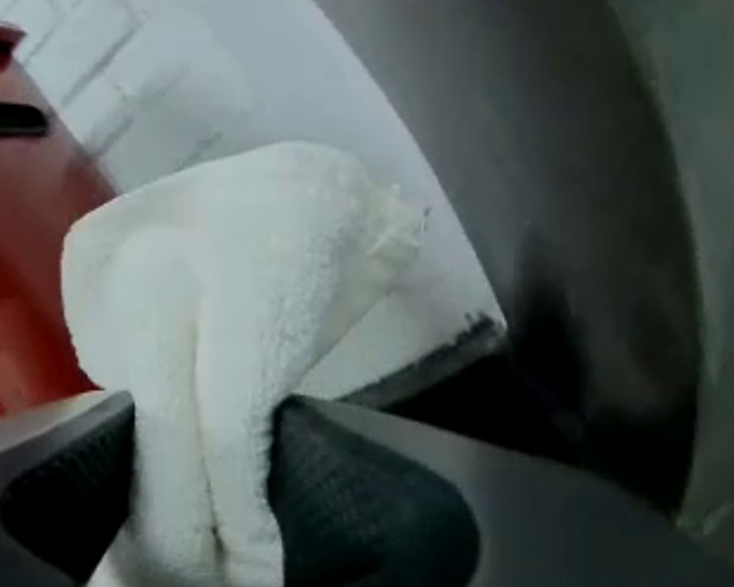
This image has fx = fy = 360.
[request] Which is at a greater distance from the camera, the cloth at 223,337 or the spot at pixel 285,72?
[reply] I think the spot at pixel 285,72.
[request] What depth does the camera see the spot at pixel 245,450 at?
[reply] 8.8 cm or so.
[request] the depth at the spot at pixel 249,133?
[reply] The spot at pixel 249,133 sits about 25.1 cm away.
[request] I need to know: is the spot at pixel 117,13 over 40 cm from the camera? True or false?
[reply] False.
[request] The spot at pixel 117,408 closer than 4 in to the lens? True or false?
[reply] True.
